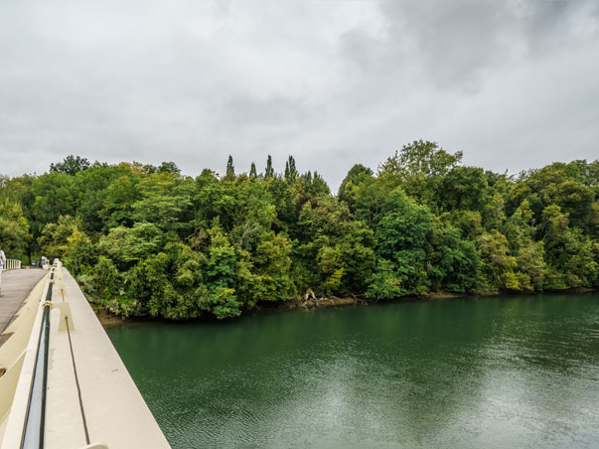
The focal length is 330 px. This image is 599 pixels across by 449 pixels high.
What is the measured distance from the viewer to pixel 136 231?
17602mm

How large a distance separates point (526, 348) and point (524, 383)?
15.4 ft

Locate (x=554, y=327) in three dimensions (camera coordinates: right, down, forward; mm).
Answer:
(14174, 5740, 19015)

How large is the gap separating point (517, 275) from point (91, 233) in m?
35.7

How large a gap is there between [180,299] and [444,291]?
21.6 m

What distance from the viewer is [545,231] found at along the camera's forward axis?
33.6 m

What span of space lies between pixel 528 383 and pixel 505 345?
15.0ft

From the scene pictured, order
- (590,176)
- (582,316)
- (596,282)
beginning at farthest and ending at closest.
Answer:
(590,176) > (596,282) > (582,316)

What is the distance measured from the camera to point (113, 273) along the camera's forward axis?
17.1 metres

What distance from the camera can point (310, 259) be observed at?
24.0m

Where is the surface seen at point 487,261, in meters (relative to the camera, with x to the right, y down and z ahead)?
(16.16, 3.24, 29.27)

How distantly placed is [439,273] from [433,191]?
913cm

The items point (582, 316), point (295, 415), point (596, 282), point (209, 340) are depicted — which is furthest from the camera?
point (596, 282)

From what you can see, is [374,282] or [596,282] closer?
[374,282]

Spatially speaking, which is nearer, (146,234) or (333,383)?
(333,383)

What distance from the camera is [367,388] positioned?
11.0 meters

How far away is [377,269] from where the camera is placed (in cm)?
2482

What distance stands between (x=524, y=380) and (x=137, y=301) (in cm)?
1703

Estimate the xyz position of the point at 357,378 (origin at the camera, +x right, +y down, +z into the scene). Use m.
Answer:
(2.00, 5.46, 11.74)

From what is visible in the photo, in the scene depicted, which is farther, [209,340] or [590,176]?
[590,176]

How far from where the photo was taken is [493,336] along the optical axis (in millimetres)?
17104

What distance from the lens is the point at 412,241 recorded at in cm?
2572

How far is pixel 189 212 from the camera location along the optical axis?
20.2 metres
